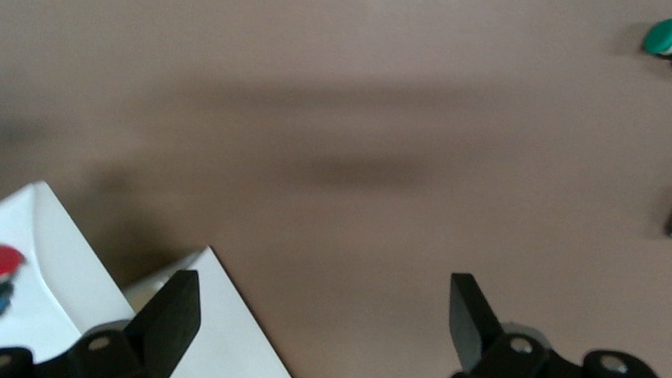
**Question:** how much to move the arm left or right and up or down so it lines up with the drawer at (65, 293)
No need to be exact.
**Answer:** left: 251 mm; down: 115 mm

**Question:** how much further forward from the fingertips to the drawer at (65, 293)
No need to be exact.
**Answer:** 211 mm

